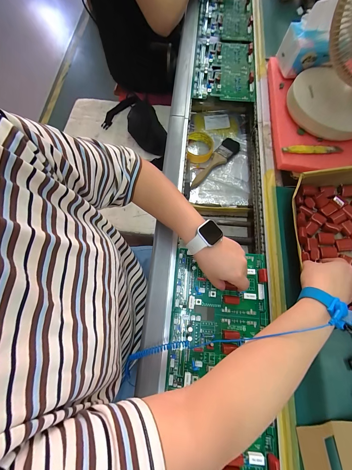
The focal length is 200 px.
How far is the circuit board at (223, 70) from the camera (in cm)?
58.8
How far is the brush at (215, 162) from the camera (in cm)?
57.1
